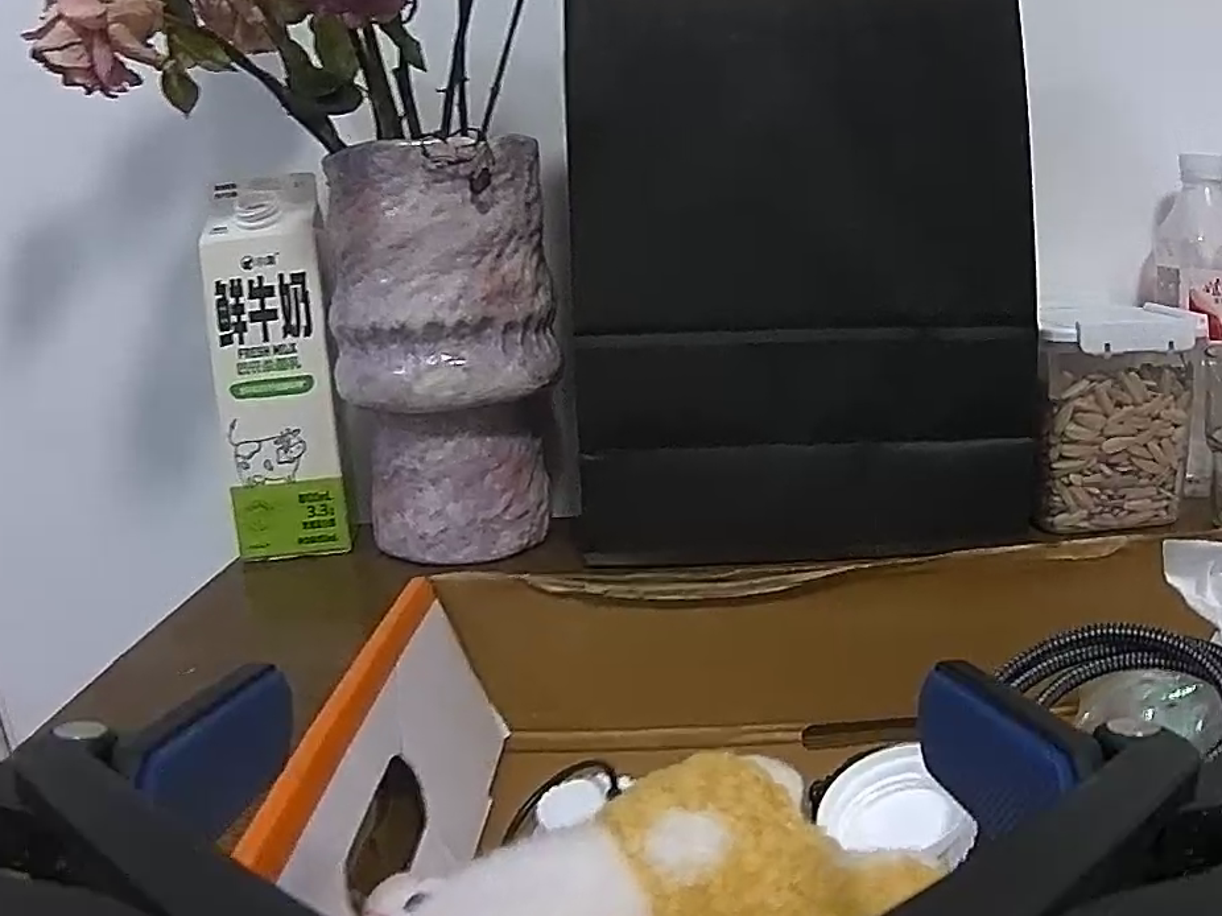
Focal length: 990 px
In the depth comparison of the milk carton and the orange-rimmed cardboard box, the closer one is the orange-rimmed cardboard box.
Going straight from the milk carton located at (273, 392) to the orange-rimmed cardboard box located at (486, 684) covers 29 centimeters.
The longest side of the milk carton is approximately 23 centimeters.
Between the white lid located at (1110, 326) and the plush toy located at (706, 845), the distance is 41 centimeters.
